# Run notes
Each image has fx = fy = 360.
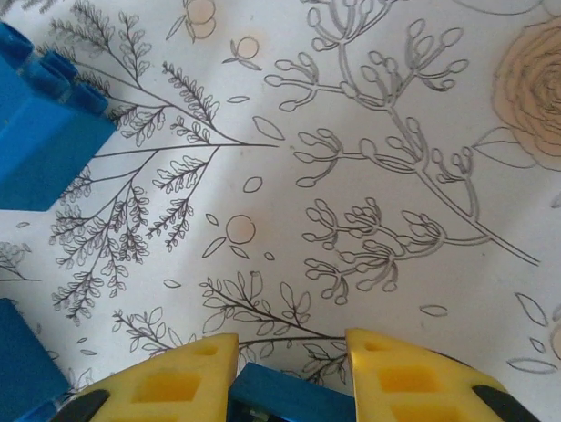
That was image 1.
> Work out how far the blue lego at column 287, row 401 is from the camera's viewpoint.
roughly 8.3 cm
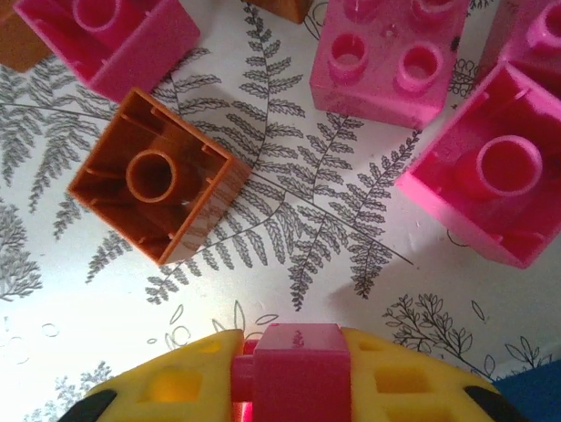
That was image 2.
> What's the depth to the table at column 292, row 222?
roughly 10.4 cm
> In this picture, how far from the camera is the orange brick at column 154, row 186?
roughly 9.6 cm
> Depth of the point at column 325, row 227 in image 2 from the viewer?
roughly 10.2 cm
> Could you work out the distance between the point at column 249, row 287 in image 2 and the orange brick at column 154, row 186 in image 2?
roughly 3.9 cm
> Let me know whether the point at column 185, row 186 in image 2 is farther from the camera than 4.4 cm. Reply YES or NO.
YES
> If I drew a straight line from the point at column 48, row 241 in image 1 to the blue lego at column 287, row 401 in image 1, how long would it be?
roughly 9.4 cm
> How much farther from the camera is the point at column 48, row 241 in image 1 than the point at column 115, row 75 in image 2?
2.8 cm
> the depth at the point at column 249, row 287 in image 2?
roughly 10.5 cm
